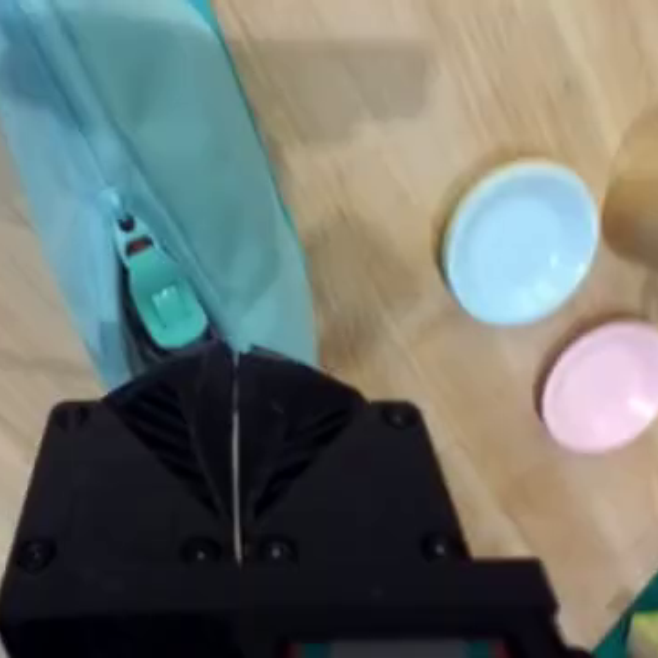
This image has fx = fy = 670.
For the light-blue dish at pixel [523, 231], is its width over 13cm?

Nope

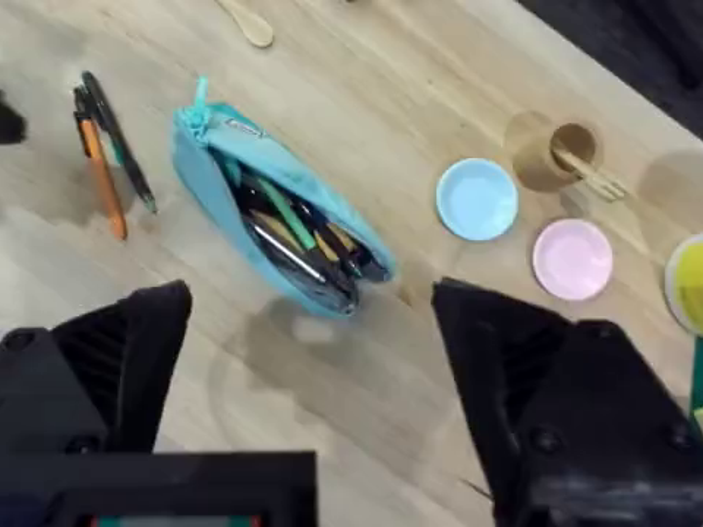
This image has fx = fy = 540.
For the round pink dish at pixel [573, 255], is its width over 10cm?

Nope

